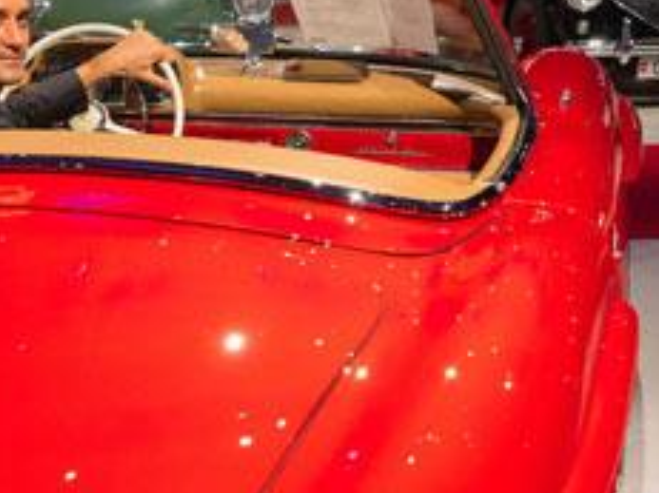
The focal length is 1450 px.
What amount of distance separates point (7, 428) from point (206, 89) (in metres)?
2.09

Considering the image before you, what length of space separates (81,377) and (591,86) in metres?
2.21

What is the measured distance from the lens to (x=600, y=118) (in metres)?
3.43

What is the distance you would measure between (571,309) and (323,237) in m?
0.39

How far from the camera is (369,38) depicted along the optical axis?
11.2ft

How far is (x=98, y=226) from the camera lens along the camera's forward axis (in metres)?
2.23

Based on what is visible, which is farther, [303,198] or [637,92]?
[637,92]

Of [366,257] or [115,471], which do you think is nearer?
[115,471]

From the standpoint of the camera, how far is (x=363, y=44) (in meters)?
3.44

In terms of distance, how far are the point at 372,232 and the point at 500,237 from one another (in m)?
0.24

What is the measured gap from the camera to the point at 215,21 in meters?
4.00

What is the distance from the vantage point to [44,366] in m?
1.89

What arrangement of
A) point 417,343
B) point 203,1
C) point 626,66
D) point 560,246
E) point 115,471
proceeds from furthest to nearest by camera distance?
point 626,66, point 203,1, point 560,246, point 417,343, point 115,471

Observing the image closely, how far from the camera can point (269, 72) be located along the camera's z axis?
368 cm

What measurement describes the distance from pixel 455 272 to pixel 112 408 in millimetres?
669

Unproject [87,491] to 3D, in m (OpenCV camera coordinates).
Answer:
(-0.28, 0.29, 1.68)

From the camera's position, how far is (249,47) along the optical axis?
3621 millimetres

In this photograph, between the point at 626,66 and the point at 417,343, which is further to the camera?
the point at 626,66

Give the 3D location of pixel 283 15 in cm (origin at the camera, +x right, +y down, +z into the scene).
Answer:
(-12, -58, 366)

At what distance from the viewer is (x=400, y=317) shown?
2112 mm

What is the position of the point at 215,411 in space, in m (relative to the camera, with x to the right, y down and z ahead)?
(-0.14, 0.21, 1.83)

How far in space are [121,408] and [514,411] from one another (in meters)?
0.52

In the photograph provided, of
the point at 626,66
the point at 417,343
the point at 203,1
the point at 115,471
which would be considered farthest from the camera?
the point at 626,66
